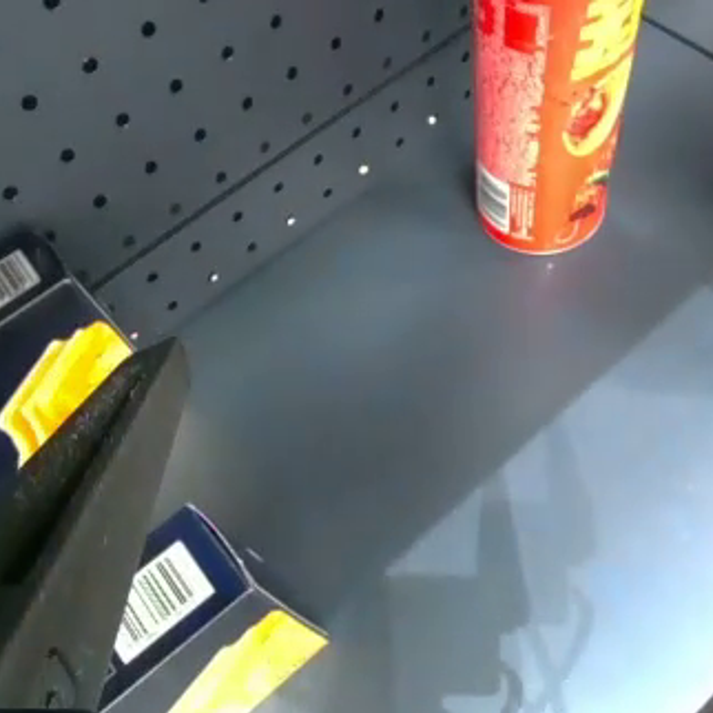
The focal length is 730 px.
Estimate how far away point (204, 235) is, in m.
0.336
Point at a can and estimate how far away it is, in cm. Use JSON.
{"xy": [552, 43], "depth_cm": 25.7}
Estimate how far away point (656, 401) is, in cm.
32.7
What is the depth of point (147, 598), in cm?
19.7
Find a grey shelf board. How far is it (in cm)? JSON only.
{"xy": [468, 439], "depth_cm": 32.6}
